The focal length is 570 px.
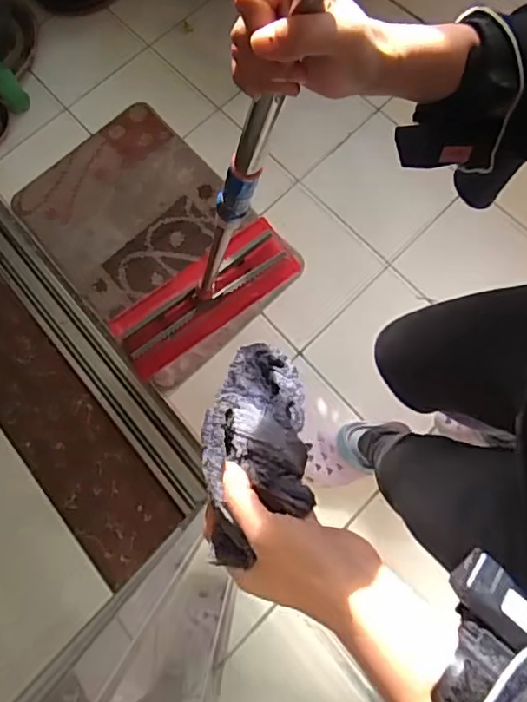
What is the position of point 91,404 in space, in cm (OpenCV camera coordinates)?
(-34.5, 8.6, 116.7)

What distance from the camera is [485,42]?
298 mm

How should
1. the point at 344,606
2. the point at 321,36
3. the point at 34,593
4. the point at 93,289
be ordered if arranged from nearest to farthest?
the point at 321,36 → the point at 344,606 → the point at 34,593 → the point at 93,289

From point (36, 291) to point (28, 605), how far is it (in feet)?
1.792

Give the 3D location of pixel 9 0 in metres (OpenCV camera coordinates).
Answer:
(-0.636, -0.863, 1.184)

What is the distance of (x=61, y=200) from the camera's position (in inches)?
49.61

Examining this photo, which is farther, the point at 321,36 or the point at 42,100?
the point at 42,100

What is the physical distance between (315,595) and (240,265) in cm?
74.7

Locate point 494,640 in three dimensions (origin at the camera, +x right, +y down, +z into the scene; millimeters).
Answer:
(119, 142, 367)

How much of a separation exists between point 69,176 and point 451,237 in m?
0.888

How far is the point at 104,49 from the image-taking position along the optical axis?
130.7cm

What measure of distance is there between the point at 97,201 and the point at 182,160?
232mm

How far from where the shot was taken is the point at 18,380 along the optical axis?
1.161 metres

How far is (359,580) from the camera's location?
373 millimetres

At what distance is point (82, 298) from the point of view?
3.996ft

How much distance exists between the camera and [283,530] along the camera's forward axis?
387 mm

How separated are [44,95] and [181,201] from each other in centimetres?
46.8

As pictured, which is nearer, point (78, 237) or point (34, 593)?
point (34, 593)

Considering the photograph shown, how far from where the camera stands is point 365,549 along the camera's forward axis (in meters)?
0.393

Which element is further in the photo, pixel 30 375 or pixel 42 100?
pixel 42 100

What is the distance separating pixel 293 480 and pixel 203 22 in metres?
1.310

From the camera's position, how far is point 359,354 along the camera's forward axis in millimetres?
1209

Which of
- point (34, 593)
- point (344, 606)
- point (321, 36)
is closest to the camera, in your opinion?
point (321, 36)
